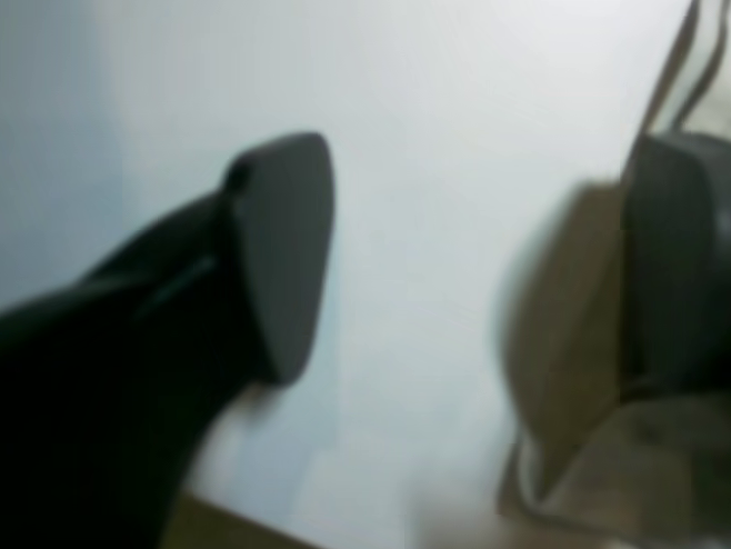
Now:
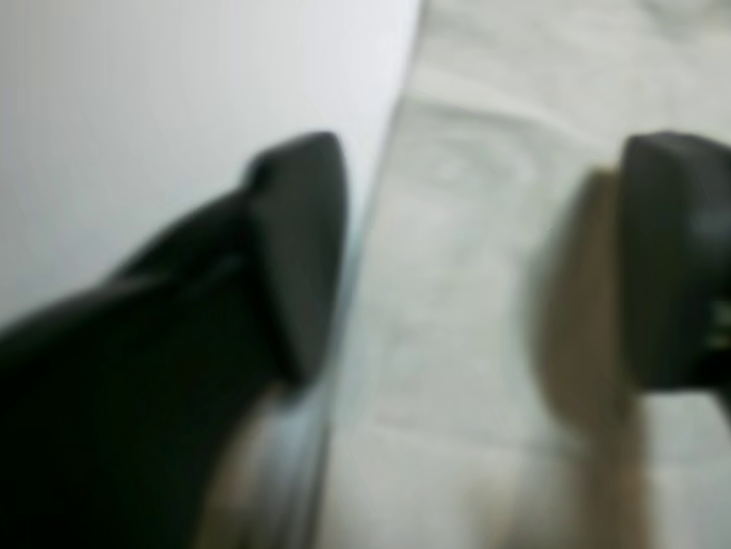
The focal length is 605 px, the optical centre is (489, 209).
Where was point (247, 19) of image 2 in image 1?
out of view
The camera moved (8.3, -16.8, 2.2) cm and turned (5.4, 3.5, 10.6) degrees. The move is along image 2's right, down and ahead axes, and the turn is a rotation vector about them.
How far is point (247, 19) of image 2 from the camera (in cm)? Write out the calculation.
Match in image 1: out of view, so can't triangulate
Estimated depth ≈ 11.2 cm
